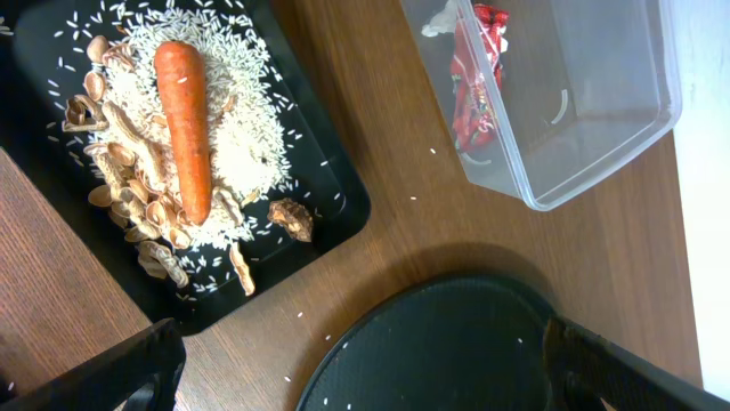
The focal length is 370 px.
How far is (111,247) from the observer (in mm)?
267

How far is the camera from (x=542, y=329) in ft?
1.483

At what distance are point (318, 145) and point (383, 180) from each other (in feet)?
0.235

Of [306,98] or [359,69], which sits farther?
[359,69]

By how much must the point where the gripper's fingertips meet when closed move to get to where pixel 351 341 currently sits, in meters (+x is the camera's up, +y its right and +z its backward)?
(-0.099, -0.013, -0.267)

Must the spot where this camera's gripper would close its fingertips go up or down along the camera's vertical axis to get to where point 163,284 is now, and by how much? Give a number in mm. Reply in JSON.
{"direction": "down", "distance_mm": 29}

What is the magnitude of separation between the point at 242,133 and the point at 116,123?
85mm

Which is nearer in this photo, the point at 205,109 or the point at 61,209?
the point at 61,209

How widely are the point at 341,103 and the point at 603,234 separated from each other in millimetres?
378

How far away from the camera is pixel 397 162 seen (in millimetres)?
352

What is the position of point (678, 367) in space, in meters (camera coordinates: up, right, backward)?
(-0.255, 0.495, -0.582)

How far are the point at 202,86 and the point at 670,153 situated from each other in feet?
1.858

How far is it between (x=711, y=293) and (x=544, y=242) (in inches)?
12.70

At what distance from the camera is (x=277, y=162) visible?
30.9cm

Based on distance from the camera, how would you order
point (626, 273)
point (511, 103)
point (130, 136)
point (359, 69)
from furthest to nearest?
point (626, 273) > point (511, 103) > point (359, 69) > point (130, 136)

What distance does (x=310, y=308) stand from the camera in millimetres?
348

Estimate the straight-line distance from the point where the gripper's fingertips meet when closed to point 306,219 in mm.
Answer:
223

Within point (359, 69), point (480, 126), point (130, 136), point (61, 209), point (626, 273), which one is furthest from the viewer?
point (626, 273)

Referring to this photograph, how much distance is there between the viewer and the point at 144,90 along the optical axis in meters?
0.264

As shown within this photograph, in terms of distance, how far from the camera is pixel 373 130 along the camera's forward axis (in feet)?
1.110

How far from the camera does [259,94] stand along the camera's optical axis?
0.294 m

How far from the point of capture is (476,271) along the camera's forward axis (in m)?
0.407

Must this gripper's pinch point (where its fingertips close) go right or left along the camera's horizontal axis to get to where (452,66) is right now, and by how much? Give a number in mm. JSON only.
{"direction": "right", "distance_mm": 72}

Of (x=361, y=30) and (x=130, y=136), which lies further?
(x=361, y=30)

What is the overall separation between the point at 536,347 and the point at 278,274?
1.114ft

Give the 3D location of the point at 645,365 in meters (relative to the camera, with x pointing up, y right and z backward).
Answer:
(-0.029, 0.051, -0.067)

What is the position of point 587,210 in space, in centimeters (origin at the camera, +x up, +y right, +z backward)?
(-0.5, 27.2, -45.2)
